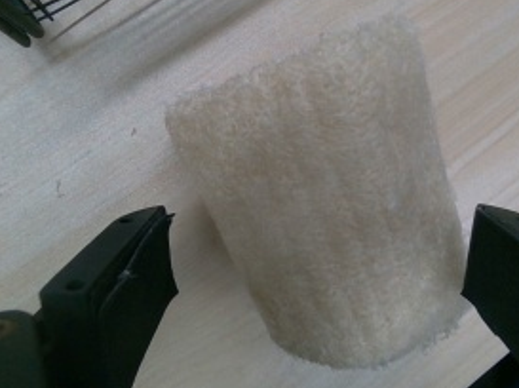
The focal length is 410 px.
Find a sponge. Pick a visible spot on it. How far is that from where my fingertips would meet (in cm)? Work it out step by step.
Where the fingertips would meet: at (314, 231), depth ≈ 11.4 cm
Sponge: at (324, 212), depth ≈ 8.8 cm
Ahead = object depth - fingertip depth = 8.8 - 11.4 = -2.6 cm
Right of the fingertips ≈ 0.0 cm
Down from the fingertips ≈ -0.6 cm
Straight-line distance = sqrt(ahead^2 + right^2 + down^2) = sqrt((-2.6)^2 + 0.0^2 + (-0.6)^2) = 2.7 cm
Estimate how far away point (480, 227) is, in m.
0.091
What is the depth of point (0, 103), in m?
0.124
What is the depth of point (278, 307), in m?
0.102
